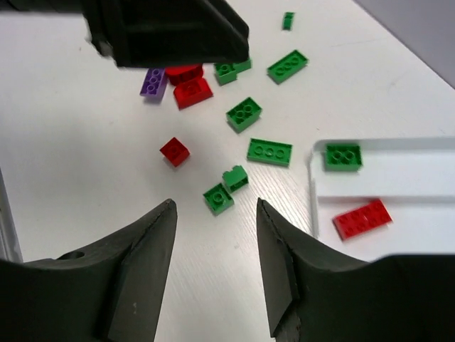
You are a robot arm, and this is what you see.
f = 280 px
In a top-to-bottom list of what's in the photo, would the wide green brick near [218, 199] be placed ahead of the small green brick near [245, 113]?

no

If objects in the photo were listed from top to bottom, which of the small green brick near [245, 113] or the wide green brick near [218, 199] would come earlier?

the small green brick

